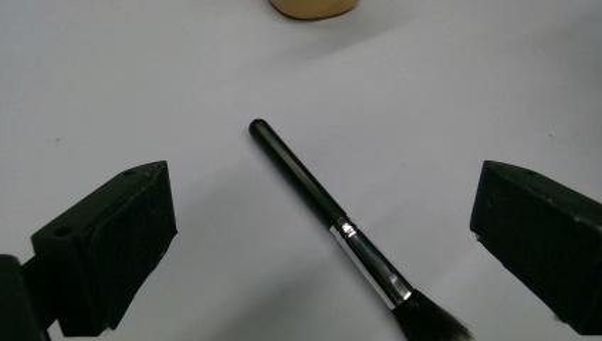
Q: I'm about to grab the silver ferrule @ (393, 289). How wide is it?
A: 1.3 cm.
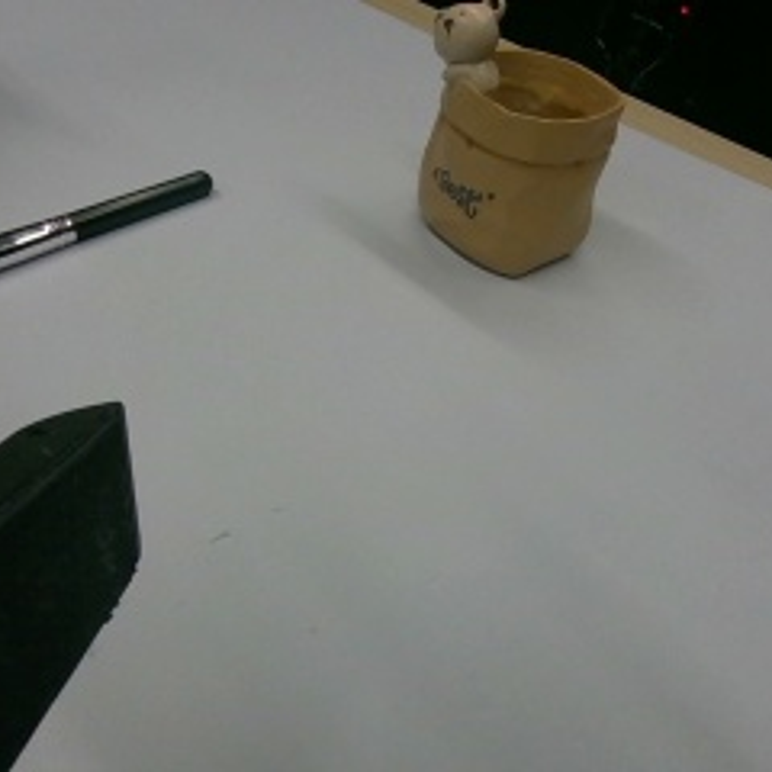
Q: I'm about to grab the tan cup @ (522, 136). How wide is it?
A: 7.4 cm.
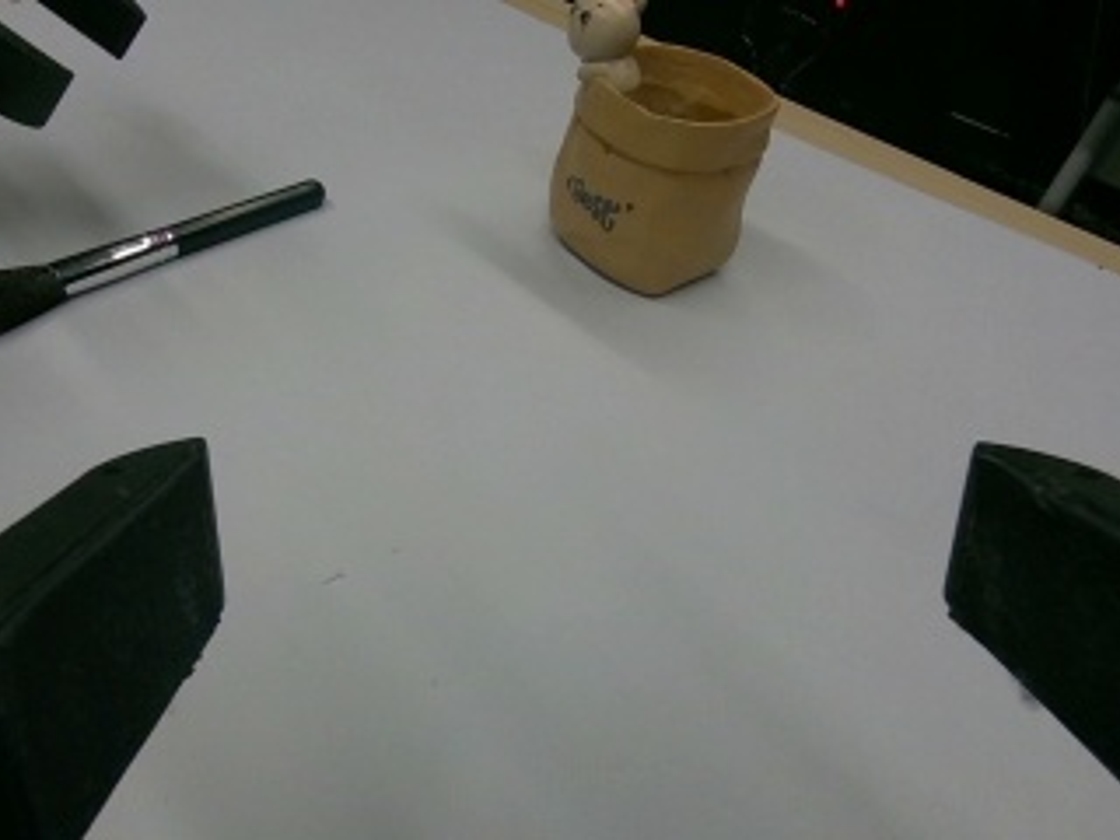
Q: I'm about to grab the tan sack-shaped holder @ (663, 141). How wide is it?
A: 7.4 cm.
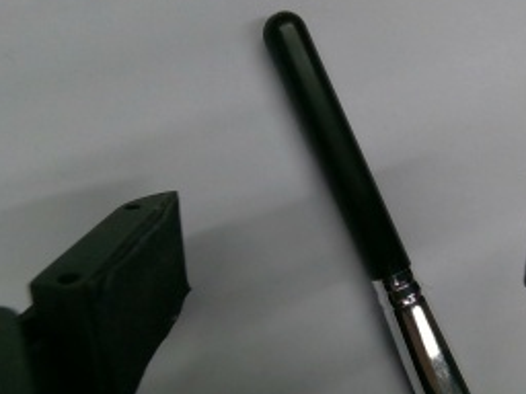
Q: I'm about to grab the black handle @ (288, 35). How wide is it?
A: 1.1 cm.
